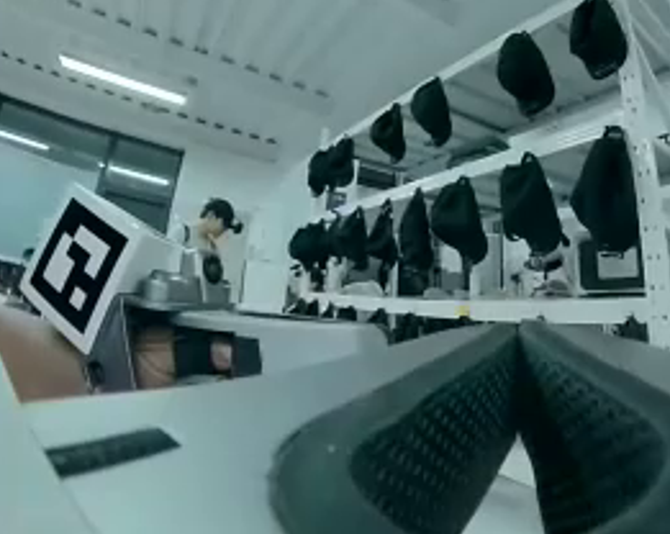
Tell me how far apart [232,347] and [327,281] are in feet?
6.511

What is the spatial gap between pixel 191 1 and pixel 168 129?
2724 mm

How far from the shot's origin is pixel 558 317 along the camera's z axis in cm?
80.5

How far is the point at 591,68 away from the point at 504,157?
0.356 metres

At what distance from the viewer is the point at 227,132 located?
542.2 centimetres

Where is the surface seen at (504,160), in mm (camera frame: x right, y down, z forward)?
(450, -280, 977)

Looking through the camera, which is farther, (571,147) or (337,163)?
(337,163)

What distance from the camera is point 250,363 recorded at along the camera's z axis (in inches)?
8.28

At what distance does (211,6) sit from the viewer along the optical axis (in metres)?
2.743

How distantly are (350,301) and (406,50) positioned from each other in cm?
203.5

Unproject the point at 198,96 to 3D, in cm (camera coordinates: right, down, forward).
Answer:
(-166.2, -179.8, 446.6)

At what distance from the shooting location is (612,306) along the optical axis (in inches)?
26.98

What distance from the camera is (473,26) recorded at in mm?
2091

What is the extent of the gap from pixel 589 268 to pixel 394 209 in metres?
0.821

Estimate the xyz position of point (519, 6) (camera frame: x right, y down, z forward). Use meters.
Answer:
(0.976, -1.507, 1.746)

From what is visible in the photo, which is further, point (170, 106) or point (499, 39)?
point (170, 106)

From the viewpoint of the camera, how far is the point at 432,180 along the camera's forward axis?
1297mm

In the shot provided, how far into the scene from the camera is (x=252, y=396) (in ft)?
0.272

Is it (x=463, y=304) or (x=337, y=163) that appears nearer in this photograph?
(x=463, y=304)

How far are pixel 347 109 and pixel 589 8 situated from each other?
3409 mm

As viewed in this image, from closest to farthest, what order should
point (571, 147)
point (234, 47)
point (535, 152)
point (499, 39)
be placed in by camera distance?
point (571, 147) < point (535, 152) < point (499, 39) < point (234, 47)

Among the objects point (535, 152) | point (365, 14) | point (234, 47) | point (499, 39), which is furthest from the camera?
point (234, 47)

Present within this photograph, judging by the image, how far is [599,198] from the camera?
646 millimetres
